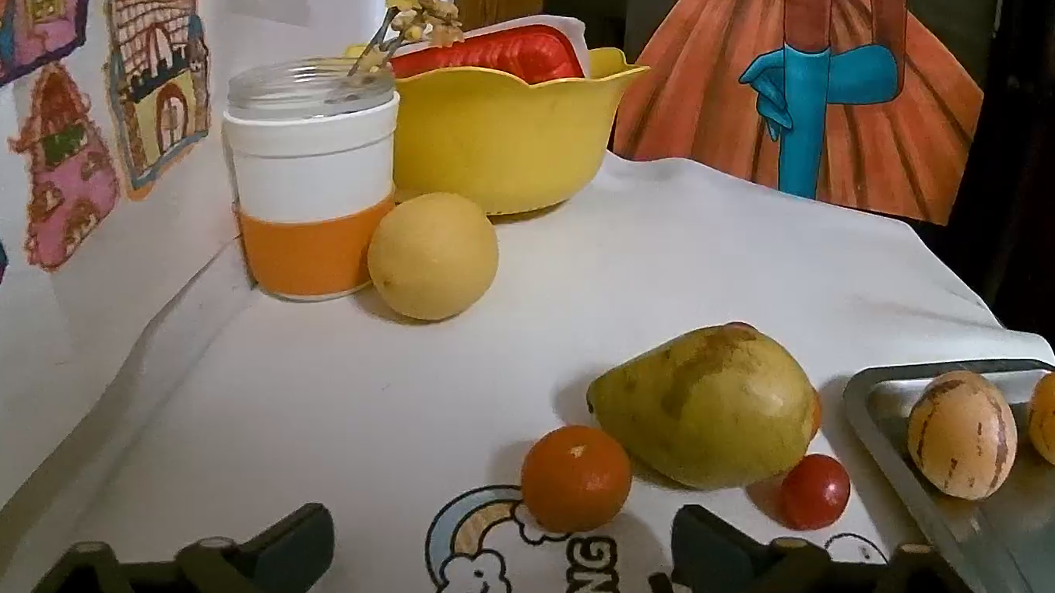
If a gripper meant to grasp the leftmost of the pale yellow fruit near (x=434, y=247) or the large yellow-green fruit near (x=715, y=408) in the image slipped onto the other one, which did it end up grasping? the large yellow-green fruit
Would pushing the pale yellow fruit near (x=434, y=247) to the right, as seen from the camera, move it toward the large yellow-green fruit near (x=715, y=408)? yes
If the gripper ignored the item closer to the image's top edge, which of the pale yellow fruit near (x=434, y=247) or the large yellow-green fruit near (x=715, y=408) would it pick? the large yellow-green fruit
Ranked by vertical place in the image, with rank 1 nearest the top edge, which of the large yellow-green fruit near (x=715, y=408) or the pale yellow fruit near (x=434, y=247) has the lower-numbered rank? the pale yellow fruit
